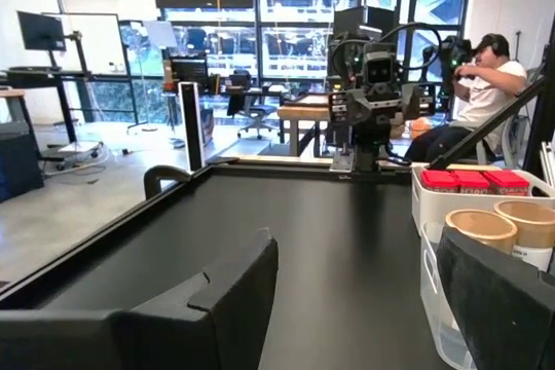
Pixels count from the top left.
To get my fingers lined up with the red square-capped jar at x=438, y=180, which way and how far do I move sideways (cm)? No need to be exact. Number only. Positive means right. 16
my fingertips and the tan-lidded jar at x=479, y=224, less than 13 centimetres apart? No.
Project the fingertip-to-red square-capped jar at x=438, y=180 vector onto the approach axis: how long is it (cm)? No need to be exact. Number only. 37
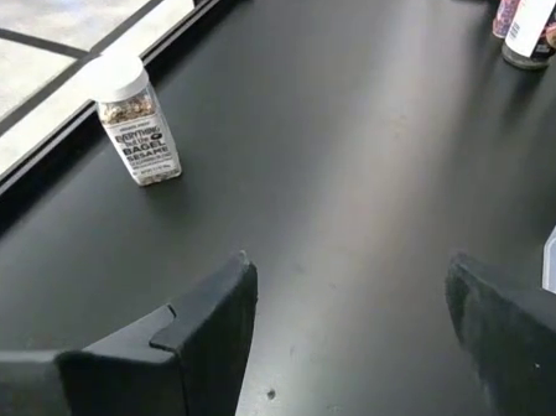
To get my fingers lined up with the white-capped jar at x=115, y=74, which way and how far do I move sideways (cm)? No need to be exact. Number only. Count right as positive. -16
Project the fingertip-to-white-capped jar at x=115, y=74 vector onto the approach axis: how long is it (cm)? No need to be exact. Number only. 21
